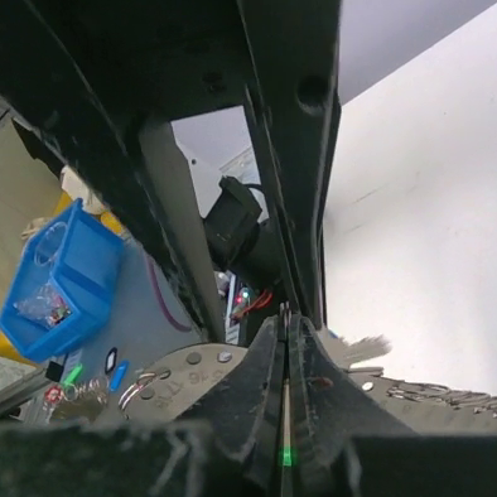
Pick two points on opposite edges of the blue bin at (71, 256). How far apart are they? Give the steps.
Actual size ≈ 24.3 cm
Edges: (9, 340), (114, 235)
Size in pixels = √((114 - 9)² + (340 - 235)²) = 148 px
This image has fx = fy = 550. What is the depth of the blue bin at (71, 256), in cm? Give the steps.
Depth = focal length · actual size / size in pixels = 550 · 24.3 / 148 = 90.3 cm
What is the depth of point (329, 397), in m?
0.089
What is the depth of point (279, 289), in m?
0.599
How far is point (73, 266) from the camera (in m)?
0.862
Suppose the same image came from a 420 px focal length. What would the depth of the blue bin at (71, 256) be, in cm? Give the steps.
Depth = focal length · actual size / size in pixels = 420 · 24.3 / 148 = 69.0 cm
